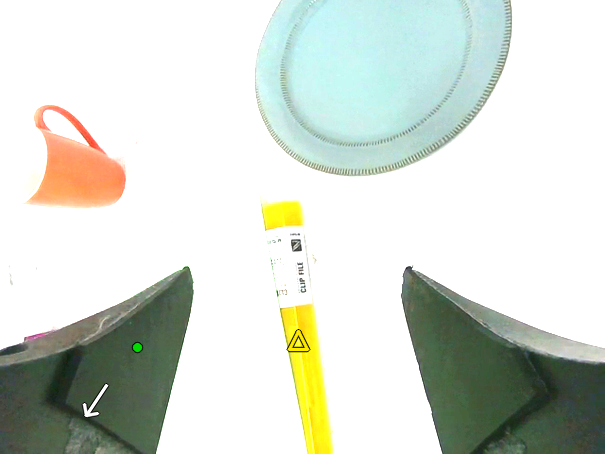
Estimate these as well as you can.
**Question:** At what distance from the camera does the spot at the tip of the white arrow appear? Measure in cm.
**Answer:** roughly 7.6 cm

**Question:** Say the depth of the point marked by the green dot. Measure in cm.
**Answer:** roughly 10.0 cm

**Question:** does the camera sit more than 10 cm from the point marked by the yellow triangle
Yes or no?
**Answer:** yes

